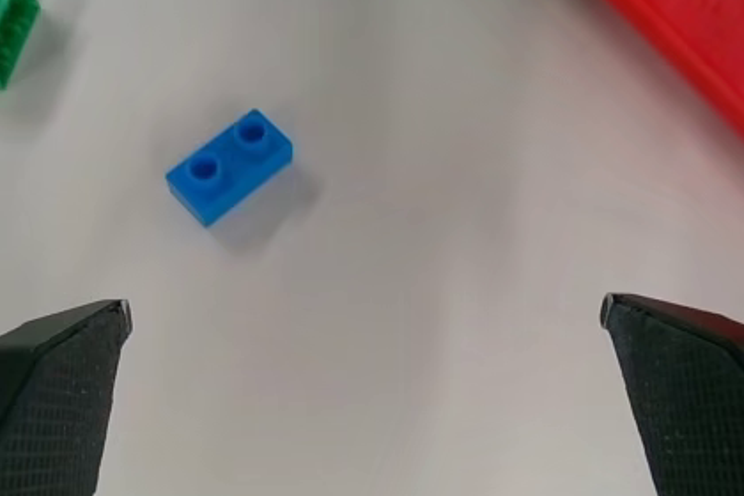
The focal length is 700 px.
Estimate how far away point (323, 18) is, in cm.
22.4
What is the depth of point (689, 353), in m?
0.08
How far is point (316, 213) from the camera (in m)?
0.20
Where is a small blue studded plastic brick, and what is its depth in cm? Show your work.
Pixel: (218, 176)
Opposite edges: (183, 203), (278, 130)
Apparent span = √((278 − 183)² + (203 − 130)²) = 120 px
True span ≈ 3.4 cm
Depth = focal length × true span ÷ apparent span = 700 × 3.4 ÷ 120 = 19.8 cm
